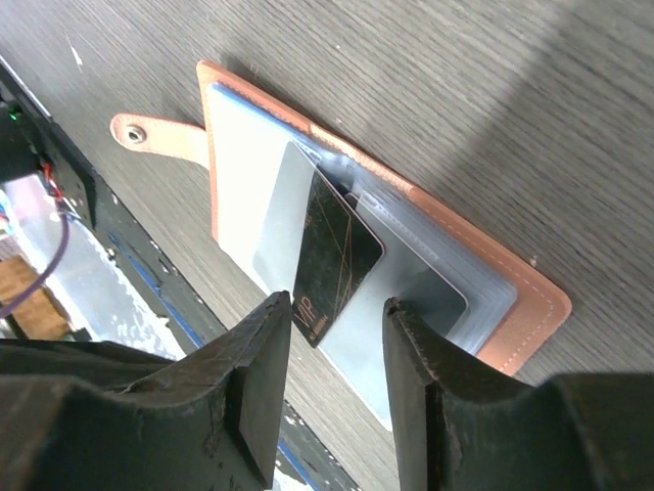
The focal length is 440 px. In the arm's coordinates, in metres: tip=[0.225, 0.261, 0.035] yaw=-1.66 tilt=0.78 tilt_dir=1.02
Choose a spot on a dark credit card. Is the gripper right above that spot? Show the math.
Dark credit card: at (341, 248)
Going straight down, the gripper lands at: (362, 285)
Gap right in the image ≈ -0.010 m
Gap up in the image ≈ 0.012 m
Image right, in the arm's axes = (cos(yaw), sin(yaw)) = (cos(-1.66), sin(-1.66)) = (-0.089, -0.996)
Image up, in the arm's axes = (-sin(yaw), cos(yaw)) = (0.996, -0.089)
Move = gap right * image right + gap up * image up = -0.010 * (-0.089, -0.996) + 0.012 * (0.996, -0.089) = (0.013, 0.009) m
New position = tip + move = (0.225, 0.261) + (0.013, 0.009) = (0.238, 0.270) m
Length of the move = sqrt(0.013^2 + 0.009^2) = 0.016 m
Lined up (within 0.02 m)? 0.016 < 0.02, so yes
